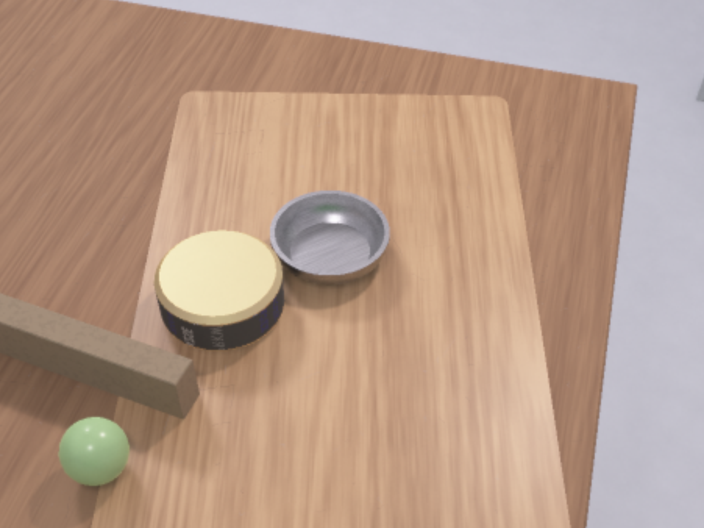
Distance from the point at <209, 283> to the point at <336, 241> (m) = 0.113 m
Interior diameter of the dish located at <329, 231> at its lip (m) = 0.078 m
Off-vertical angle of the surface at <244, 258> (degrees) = 90°
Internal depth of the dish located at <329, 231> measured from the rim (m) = 0.019 m
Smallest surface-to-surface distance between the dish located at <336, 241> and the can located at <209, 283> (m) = 0.004 m
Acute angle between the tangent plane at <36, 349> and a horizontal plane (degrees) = 90°
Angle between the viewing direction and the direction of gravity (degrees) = 43°
